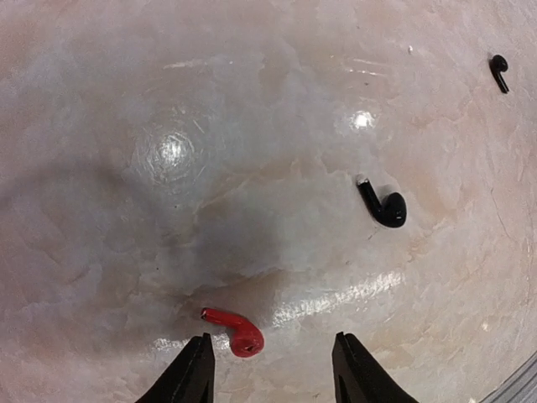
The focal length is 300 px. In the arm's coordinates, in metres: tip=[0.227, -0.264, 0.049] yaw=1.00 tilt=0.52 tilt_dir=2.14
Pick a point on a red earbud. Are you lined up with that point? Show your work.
Red earbud: pixel (247, 342)
Spot straight below the gripper: (252, 309)
Error right in the picture ≈ -0.004 m
Error up in the picture ≈ -0.017 m
Picture right, in the arm's axes = (cos(yaw), sin(yaw)) = (cos(1.00), sin(1.00)) = (0.540, 0.841)
Picture up, in the arm's axes = (-sin(yaw), cos(yaw)) = (-0.841, 0.540)
Move = error right × picture right + error up × picture up = -0.004 × (0.540, 0.841) + (-0.017) × (-0.841, 0.540) = (0.012, -0.013) m
New position = tip + move = (0.227, -0.264) + (0.012, -0.013) = (0.239, -0.277) m
Distance to move = √(0.012² + (-0.013)²) = 0.018 m
Lined up (within 0.02 m)? 0.018 < 0.02, so yes
